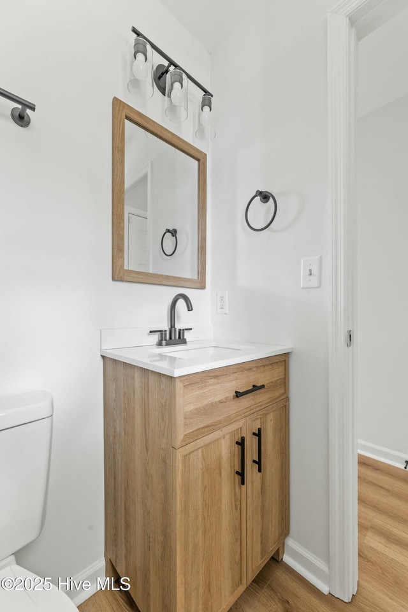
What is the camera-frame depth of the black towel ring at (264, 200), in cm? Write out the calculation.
Edges: (259, 190), (259, 232)
True size parallel to the image plane ≈ 19.8 cm
Apparent size = 232 - 190 = 42 px
Focal length ≈ 280 px
Distance from the camera = focal length · true size / apparent size = 280 · 19.8 / 42 = 132.0 cm
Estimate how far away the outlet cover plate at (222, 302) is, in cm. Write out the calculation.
Edges: (222, 291), (222, 314)
True size parallel to the image plane ≈ 12.8 cm
Apparent size = 314 - 291 = 23 px
Distance from the camera = focal length · true size / apparent size = 280 · 12.8 / 23 = 155.8 cm
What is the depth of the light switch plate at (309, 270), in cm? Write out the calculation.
Edges: (311, 256), (310, 288)
True size parallel to the image plane ≈ 13.4 cm
Apparent size = √((311 - 310)² + (288 - 256)²) = 32 px
Distance from the camera = focal length · true size / apparent size = 280 · 13.4 / 32 = 117.2 cm
